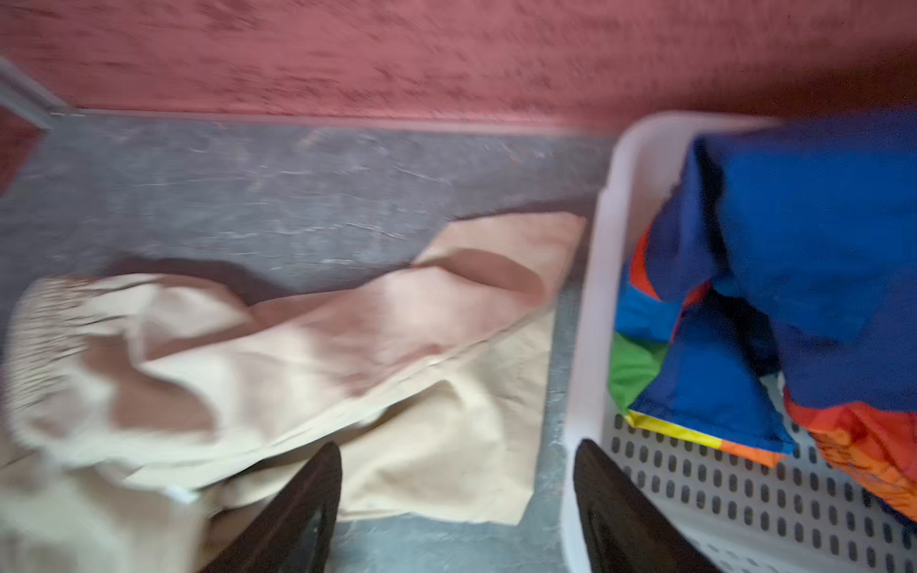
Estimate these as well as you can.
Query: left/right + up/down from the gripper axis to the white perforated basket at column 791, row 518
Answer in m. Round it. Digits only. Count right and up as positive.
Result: [0.22, -0.14]
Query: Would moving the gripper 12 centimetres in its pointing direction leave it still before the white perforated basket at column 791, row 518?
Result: nope
